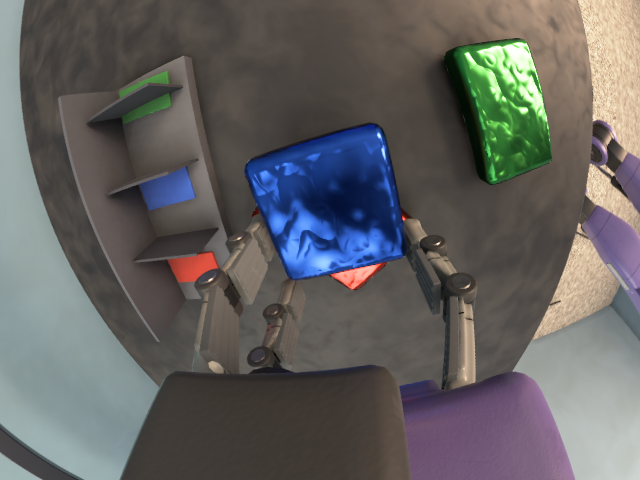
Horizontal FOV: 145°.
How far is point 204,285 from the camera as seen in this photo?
94 mm

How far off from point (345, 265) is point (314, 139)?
7.2 cm

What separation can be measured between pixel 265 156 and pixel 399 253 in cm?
9.0

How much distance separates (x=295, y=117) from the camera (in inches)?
6.68

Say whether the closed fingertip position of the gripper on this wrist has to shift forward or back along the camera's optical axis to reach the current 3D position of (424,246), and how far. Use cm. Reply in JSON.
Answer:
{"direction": "back", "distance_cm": 2.9}

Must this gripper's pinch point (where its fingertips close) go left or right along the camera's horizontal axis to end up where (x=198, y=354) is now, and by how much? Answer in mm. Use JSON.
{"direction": "left", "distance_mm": 52}

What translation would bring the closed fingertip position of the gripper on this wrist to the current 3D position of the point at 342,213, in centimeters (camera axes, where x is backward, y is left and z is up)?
(2.3, 0.4, 2.7)

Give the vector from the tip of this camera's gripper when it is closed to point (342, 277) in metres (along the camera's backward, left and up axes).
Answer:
(-0.049, -0.003, -0.017)

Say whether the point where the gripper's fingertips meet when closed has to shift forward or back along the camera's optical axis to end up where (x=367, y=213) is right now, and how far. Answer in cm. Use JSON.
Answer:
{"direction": "back", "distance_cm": 2.4}

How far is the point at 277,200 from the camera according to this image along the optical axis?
0.423ft

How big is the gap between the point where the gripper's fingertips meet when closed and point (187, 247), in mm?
118

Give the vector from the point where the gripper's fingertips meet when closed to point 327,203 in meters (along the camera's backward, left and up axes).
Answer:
(0.025, 0.011, 0.031)

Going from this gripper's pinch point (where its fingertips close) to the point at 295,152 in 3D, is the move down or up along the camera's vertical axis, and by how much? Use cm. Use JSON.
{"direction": "up", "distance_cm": 5.5}

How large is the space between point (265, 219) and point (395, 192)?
70mm

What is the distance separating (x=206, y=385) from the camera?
0.03m

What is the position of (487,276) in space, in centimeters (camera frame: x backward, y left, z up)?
(-23.0, -18.1, -3.9)

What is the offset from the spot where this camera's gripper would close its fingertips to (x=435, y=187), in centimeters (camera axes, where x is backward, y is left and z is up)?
(-3.7, -7.9, 5.6)

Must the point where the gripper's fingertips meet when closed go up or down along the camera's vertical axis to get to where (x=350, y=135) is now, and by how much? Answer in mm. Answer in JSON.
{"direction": "up", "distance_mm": 62}

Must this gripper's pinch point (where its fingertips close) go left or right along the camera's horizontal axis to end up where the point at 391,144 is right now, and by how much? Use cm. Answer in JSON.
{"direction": "right", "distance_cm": 3.9}

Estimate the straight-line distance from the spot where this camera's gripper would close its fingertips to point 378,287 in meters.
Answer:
0.10
